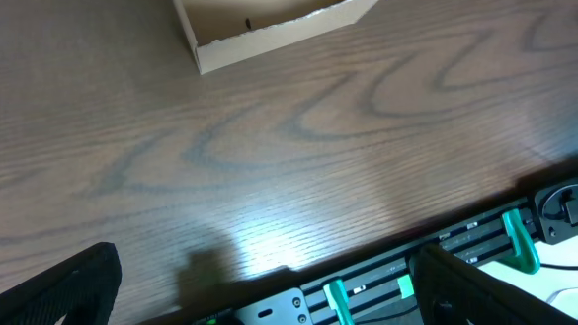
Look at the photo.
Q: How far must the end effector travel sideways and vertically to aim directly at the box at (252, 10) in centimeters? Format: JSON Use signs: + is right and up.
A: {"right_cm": -1.3, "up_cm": 5.3}
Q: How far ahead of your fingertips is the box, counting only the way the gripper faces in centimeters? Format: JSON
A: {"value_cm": 32.3}
